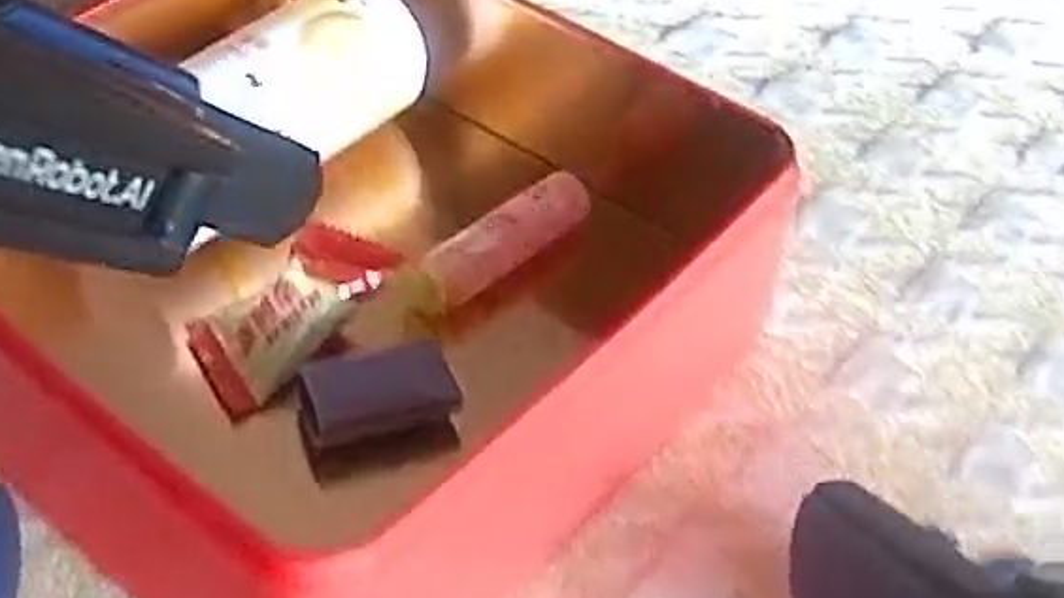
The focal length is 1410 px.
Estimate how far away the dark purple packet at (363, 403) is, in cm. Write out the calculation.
Real span ≈ 4.0 cm
Edge pixels: (298, 420), (457, 379)
Apparent span = √((457 - 298)² + (420 - 379)²) = 164 px
Distance from the camera = focal length × real span / apparent span = 1410 × 4.0 / 164 = 34.4 cm
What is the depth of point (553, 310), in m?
0.380
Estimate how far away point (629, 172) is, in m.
0.400
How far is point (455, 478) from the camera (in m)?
0.262
